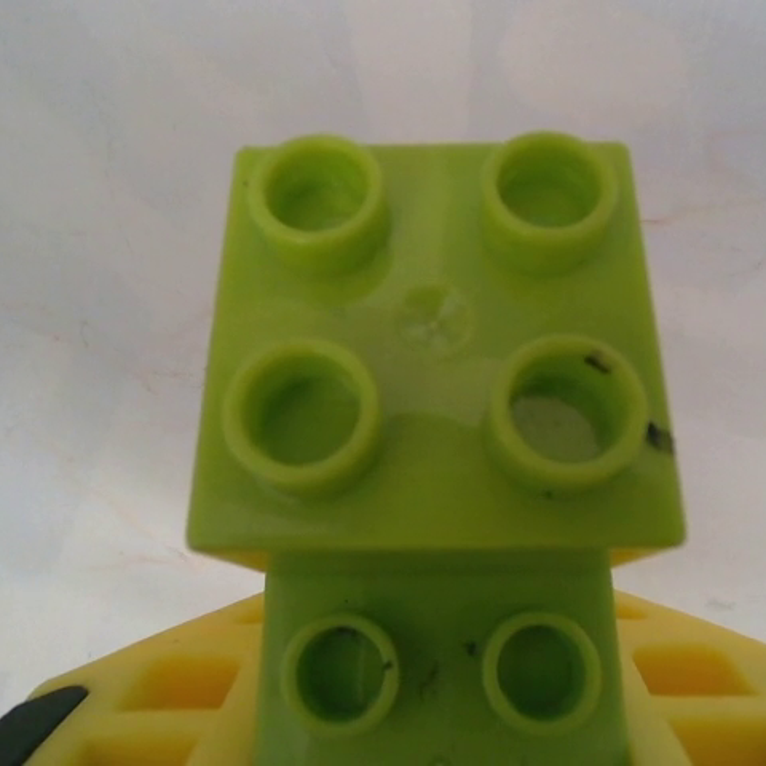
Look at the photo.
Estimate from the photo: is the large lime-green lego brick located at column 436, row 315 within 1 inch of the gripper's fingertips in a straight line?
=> No.
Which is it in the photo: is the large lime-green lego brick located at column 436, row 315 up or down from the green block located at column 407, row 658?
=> up
